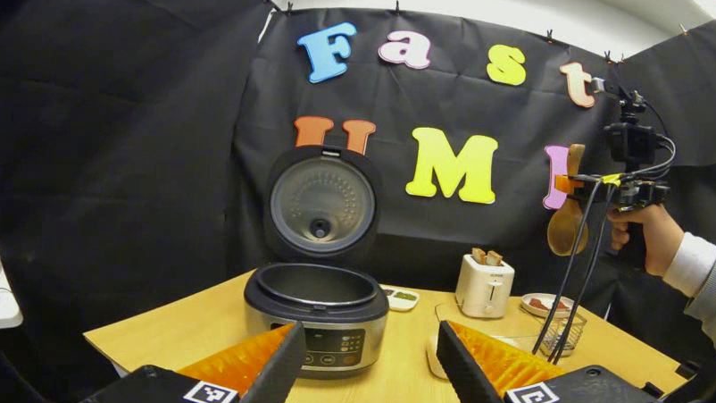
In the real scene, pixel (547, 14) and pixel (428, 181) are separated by 55.9 inches, point to point.
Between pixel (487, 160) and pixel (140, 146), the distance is 49.3 inches.
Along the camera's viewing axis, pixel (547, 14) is 40.1 inches out.
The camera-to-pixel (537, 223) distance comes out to 37.4 inches.
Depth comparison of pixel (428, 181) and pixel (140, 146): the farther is pixel (428, 181).
